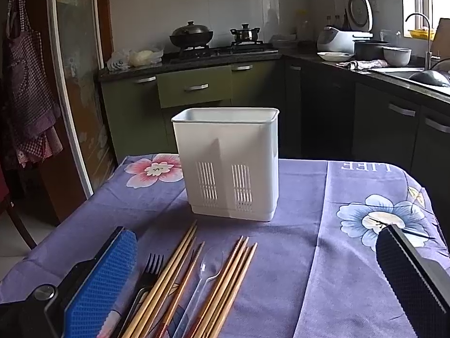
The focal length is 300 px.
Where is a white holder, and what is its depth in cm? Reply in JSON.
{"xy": [229, 162], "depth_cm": 39.8}
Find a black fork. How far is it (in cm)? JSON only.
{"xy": [140, 293], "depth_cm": 30.6}
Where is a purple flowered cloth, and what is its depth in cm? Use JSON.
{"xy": [302, 336], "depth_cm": 24.8}
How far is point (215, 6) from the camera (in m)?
2.240
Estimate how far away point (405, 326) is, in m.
0.236
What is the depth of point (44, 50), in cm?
110.2
